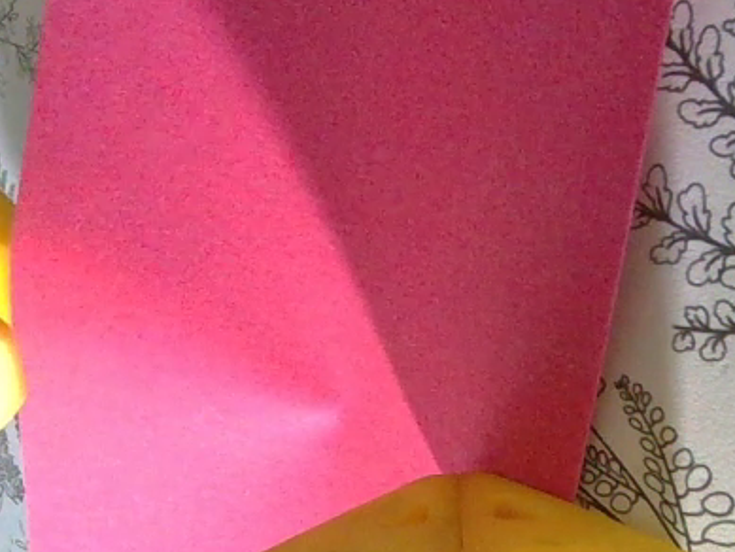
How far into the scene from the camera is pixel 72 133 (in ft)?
0.39

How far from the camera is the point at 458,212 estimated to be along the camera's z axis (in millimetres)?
82

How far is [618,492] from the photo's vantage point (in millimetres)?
79

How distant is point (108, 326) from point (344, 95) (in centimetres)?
5.8

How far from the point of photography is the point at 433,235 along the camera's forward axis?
85mm

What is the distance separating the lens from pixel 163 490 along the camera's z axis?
12.8 centimetres

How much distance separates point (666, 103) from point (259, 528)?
88 millimetres

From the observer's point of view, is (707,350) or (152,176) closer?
(707,350)

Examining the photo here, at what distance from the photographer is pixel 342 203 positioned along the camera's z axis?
94mm

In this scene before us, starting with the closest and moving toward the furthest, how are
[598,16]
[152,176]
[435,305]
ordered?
[598,16], [435,305], [152,176]

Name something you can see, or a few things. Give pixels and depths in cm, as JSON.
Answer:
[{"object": "sheet", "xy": [354, 120], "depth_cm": 8.9}]

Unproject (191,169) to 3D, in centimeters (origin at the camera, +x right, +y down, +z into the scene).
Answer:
(-2.5, -1.6, 10.9)

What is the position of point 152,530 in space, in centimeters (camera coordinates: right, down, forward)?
(-3.6, 4.3, 13.3)

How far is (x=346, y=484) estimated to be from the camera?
10.5cm

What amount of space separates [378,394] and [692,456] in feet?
0.13

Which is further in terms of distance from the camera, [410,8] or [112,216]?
[112,216]

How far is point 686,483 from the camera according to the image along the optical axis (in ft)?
0.24
